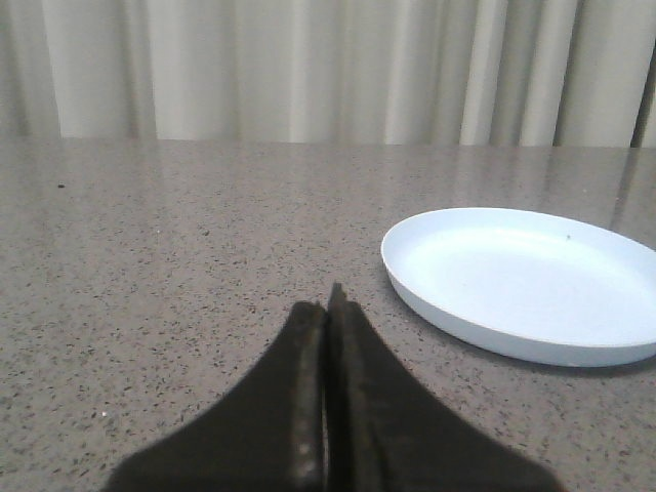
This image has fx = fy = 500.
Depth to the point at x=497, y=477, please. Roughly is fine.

6 cm

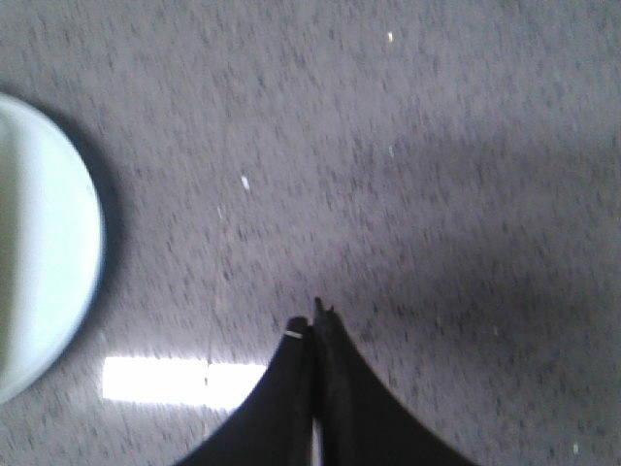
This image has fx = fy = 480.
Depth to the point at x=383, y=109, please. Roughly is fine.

27 cm

